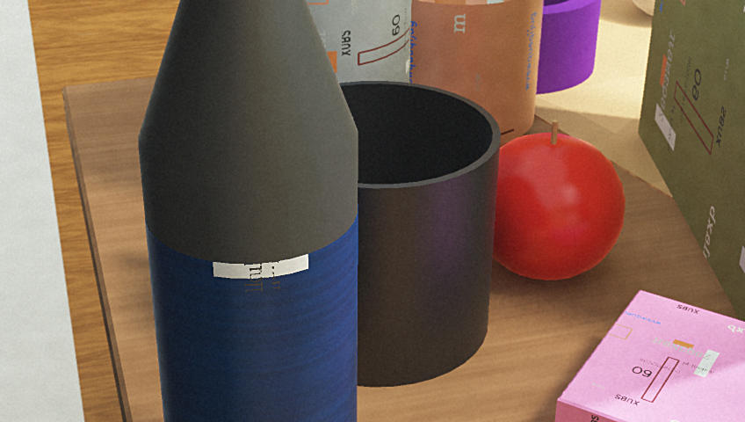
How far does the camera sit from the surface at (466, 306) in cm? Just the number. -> 46.2
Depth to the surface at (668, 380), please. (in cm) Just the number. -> 42.4
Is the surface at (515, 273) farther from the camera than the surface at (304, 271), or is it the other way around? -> surface at (515, 273)
